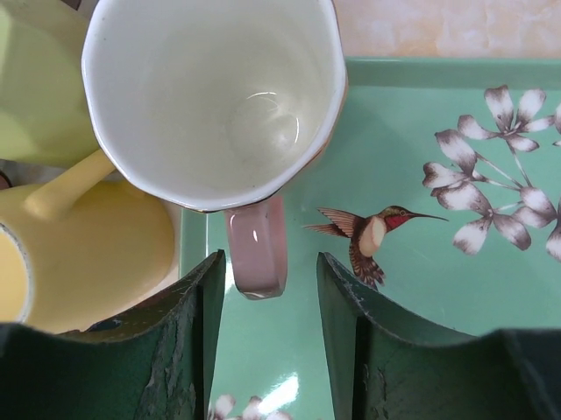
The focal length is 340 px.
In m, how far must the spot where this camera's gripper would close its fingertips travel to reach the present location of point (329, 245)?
0.074

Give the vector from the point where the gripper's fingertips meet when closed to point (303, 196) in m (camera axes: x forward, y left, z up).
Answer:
(0.066, -0.018, 0.030)

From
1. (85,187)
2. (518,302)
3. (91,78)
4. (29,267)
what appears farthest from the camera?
(518,302)

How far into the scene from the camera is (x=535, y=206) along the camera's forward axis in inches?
7.88

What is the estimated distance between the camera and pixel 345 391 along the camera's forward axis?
0.091 meters

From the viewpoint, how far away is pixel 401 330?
0.231ft

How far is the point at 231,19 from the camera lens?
121 mm

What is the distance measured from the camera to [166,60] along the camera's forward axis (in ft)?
0.402

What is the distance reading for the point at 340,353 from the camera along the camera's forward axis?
0.321ft

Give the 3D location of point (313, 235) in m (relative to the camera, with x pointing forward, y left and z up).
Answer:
(0.215, -0.021, -0.014)

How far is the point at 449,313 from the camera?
20.9cm

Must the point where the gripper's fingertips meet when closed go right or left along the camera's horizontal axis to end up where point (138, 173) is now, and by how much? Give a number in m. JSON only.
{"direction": "left", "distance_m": 0.042}

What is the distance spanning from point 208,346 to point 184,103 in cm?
9.3

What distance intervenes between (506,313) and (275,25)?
206 millimetres

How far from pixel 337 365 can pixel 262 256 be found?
0.042 m

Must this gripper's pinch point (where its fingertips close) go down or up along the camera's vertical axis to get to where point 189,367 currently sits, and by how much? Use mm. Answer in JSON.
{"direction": "down", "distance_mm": 19}

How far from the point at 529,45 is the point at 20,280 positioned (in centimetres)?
28.3

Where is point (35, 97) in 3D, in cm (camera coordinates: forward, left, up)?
(13.1, 9.5, 4.5)

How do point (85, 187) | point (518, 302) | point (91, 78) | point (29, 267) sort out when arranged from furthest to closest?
point (518, 302) > point (85, 187) > point (29, 267) > point (91, 78)

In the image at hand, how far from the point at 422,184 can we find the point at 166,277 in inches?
6.90

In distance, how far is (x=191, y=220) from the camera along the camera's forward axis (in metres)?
0.219

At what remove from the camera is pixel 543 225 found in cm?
20.0

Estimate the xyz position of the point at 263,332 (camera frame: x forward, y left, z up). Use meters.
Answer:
(0.223, 0.011, -0.077)

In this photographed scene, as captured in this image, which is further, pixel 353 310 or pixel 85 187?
pixel 85 187

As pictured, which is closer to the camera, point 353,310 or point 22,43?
point 353,310

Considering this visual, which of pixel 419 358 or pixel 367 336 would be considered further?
pixel 367 336

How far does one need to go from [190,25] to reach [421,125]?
0.144 m
